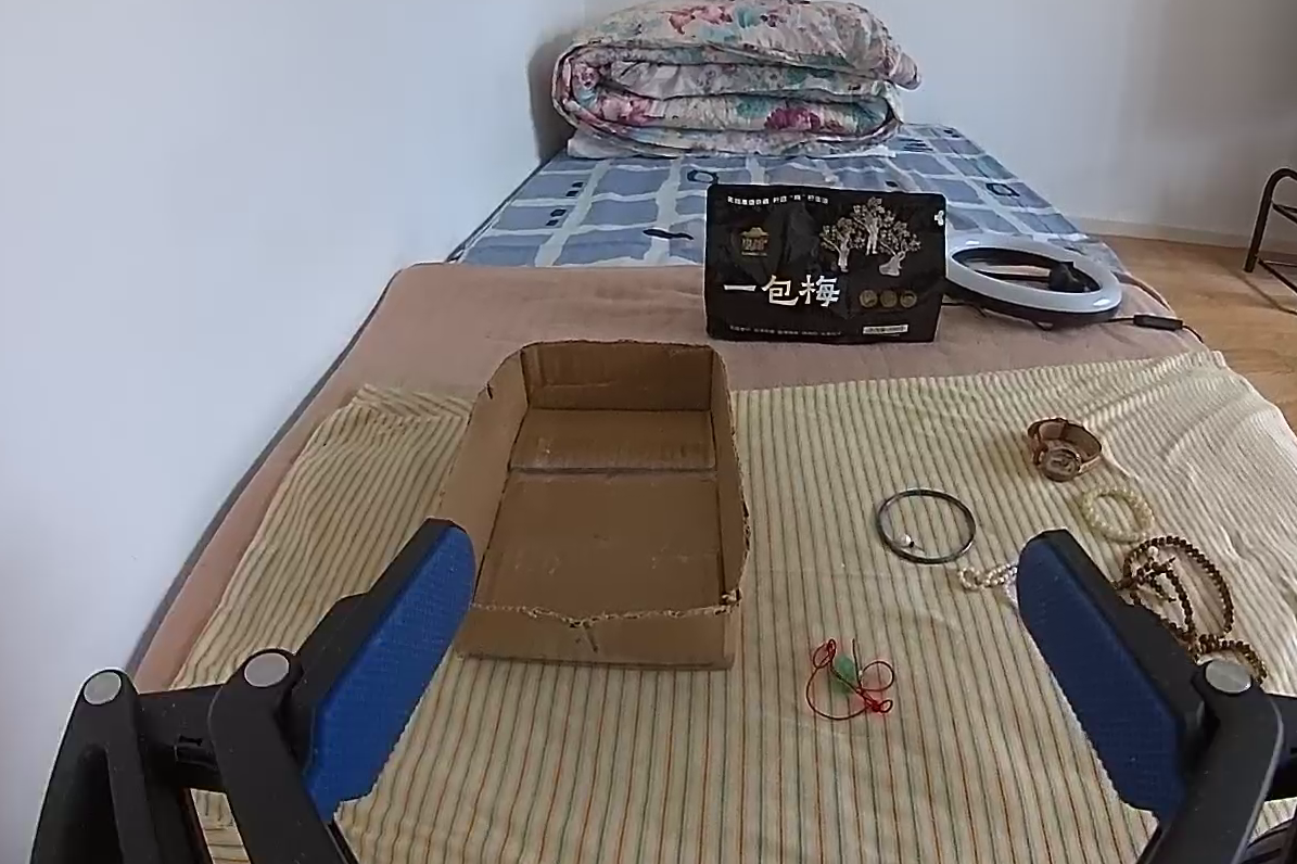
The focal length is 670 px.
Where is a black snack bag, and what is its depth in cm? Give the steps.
Position in the image: (825, 268)
Edge pixels: (703, 262), (946, 266)
Apparent size = √((946 − 703)² + (266 − 262)²) = 243 px
Real size ≈ 24.0 cm
Distance from the camera = focal length × real size / apparent size = 670 × 24.0 / 243 = 66.2 cm
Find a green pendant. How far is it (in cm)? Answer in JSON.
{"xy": [847, 675], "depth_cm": 33.9}
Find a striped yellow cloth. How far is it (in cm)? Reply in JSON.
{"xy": [736, 798], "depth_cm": 27.5}
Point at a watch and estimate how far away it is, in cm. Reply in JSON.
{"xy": [1064, 447], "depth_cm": 47.4}
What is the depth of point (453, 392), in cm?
57.0
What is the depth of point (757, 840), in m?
0.254
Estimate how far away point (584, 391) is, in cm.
54.1
